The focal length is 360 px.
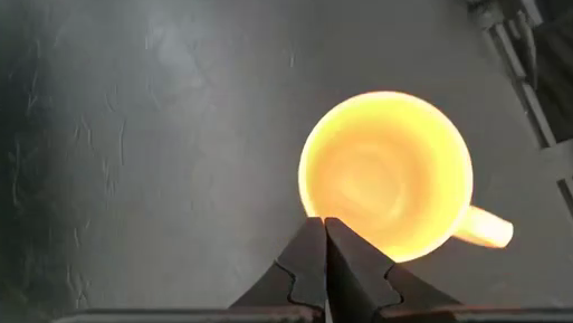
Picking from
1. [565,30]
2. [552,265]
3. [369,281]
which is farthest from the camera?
[565,30]

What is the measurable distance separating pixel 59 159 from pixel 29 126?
0.039m

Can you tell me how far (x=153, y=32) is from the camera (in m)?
0.306

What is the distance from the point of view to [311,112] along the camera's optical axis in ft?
0.949

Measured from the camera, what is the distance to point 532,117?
0.924 feet

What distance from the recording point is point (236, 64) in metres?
0.298

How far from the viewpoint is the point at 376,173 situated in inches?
10.81

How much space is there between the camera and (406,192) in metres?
0.263

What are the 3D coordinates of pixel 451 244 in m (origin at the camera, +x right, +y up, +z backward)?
(0.125, -0.063, -0.268)

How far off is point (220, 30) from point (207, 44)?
16 mm

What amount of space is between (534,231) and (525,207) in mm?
19

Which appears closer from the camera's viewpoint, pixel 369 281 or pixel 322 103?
pixel 369 281

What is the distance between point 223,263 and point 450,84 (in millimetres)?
226

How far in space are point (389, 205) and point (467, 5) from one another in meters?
0.176

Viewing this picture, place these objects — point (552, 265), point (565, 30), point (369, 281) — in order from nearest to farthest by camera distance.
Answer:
point (369, 281) → point (552, 265) → point (565, 30)

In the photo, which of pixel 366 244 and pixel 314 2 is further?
pixel 314 2

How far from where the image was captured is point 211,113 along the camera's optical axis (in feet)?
0.962

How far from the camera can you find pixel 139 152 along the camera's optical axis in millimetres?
291

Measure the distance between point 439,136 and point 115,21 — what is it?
0.276 meters

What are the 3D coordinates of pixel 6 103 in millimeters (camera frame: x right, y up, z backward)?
(-234, 48, -304)

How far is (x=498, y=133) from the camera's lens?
0.915 ft

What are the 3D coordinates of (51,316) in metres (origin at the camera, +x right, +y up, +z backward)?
(-0.181, -0.120, -0.275)

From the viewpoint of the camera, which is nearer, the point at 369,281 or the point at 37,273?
the point at 369,281
